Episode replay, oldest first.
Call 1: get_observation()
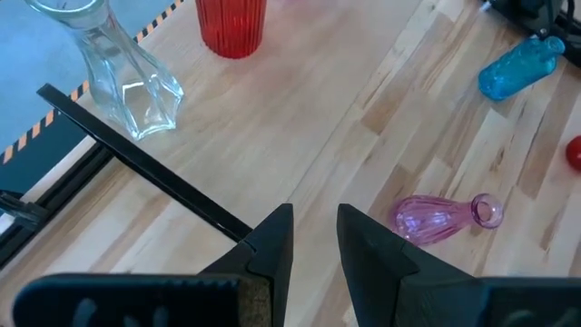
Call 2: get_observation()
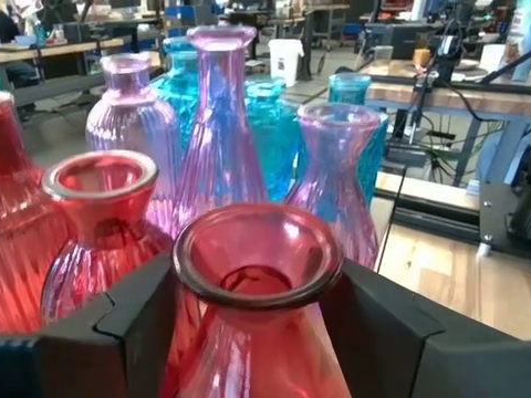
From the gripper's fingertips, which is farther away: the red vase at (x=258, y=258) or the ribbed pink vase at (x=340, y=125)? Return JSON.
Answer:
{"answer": "ribbed pink vase"}
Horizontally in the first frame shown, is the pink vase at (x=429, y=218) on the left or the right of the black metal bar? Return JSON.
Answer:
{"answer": "right"}
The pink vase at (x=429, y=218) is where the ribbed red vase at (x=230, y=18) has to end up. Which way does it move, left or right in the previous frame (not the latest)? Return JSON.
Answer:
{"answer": "right"}
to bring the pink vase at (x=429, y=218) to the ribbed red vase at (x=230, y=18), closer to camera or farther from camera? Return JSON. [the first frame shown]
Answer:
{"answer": "closer"}
